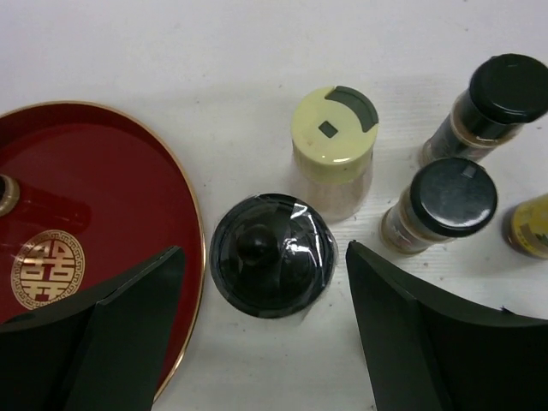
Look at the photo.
1. Is the black-domed jar's width under 11 centimetres?
yes
2. Could you estimate how far the red tray is from the camera? Report lengths in cm. Say it as you would aloud.
thirty-one centimetres
